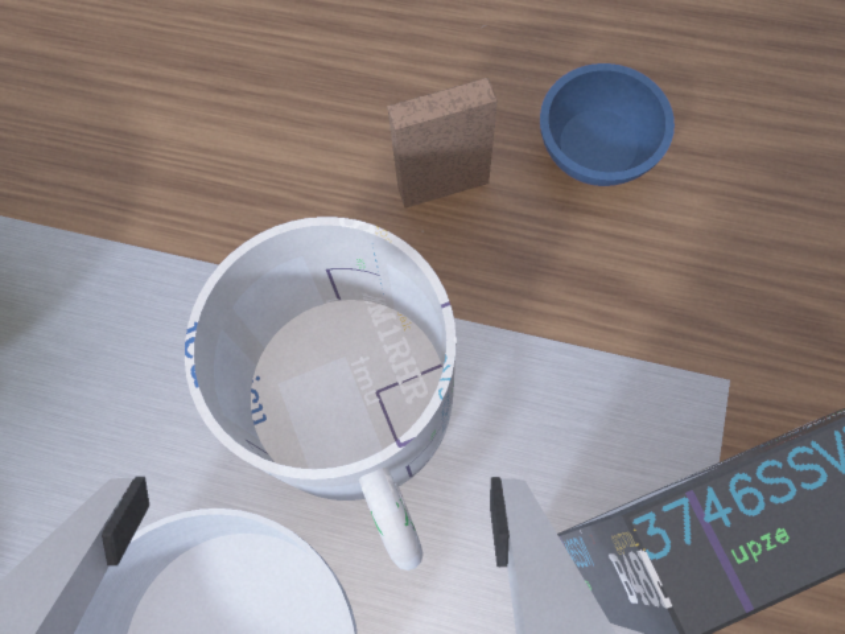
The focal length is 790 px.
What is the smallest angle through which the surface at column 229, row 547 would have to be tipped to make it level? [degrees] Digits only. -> 0
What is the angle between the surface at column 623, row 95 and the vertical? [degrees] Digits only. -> 24
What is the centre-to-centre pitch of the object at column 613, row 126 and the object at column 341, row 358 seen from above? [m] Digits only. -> 0.153
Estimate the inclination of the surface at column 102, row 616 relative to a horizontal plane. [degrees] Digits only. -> 84
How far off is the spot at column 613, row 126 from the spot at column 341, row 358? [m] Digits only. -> 0.156
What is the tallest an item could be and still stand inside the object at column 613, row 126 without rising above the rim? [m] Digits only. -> 0.018
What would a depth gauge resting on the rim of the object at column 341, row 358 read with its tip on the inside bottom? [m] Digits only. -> 0.072
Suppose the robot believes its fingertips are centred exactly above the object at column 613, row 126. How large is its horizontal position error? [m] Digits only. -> 0.187
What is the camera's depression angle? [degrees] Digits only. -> 72
